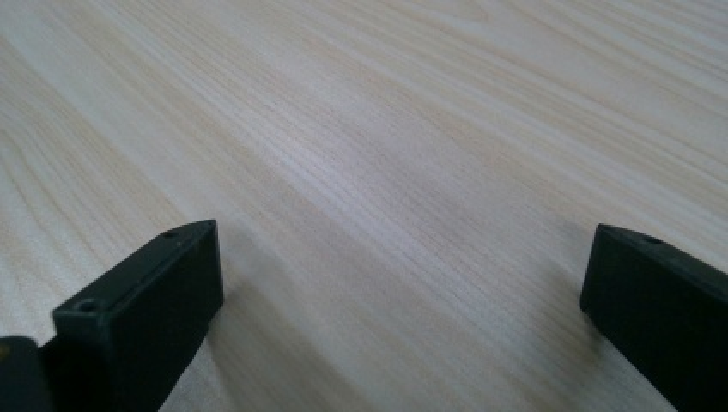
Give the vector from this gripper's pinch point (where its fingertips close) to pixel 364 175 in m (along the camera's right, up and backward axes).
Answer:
(-0.008, 0.016, -0.005)

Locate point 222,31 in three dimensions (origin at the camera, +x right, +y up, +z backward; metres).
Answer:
(-0.056, 0.069, -0.147)

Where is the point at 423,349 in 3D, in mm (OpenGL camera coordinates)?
(15, -36, -94)

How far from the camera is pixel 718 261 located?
104 millimetres

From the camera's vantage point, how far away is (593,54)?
0.140 m

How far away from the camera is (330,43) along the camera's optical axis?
143mm

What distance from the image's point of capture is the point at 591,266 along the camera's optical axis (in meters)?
0.083

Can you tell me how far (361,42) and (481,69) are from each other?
0.153 feet

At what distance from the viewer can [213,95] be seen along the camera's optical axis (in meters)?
0.132

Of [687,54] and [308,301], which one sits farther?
[687,54]

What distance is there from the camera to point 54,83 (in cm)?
13.5

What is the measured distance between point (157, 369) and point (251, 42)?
0.123 metres

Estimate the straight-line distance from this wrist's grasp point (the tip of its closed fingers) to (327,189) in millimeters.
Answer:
23

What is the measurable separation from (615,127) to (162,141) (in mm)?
152

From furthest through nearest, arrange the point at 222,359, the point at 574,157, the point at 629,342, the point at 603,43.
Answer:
1. the point at 603,43
2. the point at 574,157
3. the point at 222,359
4. the point at 629,342

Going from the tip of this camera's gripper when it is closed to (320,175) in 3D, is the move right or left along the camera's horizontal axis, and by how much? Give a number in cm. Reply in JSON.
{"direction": "left", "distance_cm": 2.2}

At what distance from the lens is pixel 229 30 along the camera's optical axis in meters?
0.147

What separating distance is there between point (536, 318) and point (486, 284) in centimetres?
1.5

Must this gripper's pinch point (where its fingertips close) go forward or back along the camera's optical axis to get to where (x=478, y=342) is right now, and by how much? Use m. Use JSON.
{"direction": "back", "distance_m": 0.017}

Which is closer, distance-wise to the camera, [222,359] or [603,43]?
[222,359]

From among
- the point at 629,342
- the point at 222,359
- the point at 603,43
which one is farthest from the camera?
the point at 603,43

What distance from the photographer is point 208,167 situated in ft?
0.389

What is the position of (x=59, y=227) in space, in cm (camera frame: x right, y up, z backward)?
(-9.0, -0.6, -10.9)

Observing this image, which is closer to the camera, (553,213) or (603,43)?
(553,213)

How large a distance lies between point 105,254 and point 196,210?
27 millimetres

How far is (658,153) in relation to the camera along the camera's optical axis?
12.0cm

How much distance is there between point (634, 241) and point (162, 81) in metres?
0.150
